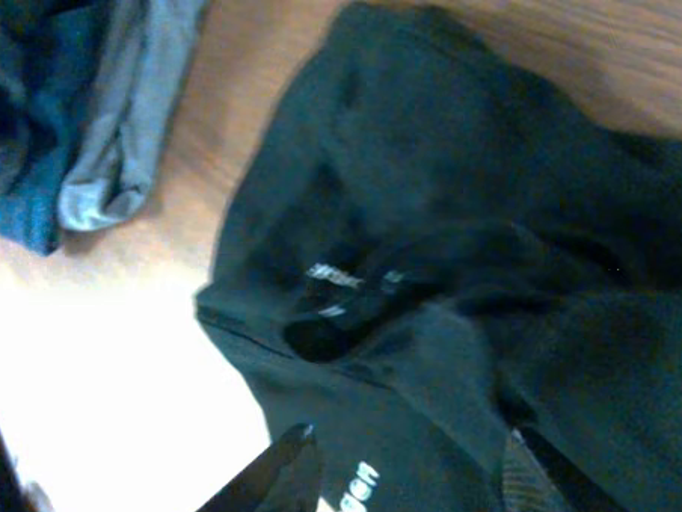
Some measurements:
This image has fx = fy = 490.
**Is the black garment at (x=500, y=266) found on the right side of the jaws from the camera's view? Write 1 for yes and 0 for no.**
1

**quick check: the grey fabric at (x=151, y=35) left or right of the tool tip
Tell me briefly.**
Left, that's it.

**Tool tip moves 3.5 centimetres along its heading. Still short of the black garment at (x=500, y=266) afterwards? Write 1 for yes and 0 for no.**
1

**In the direction the fingers point, how far is the grey fabric at (x=151, y=35) ahead of the jaws? [centimeters] Answer in a sentence.**
The grey fabric at (x=151, y=35) is 36.4 centimetres ahead.

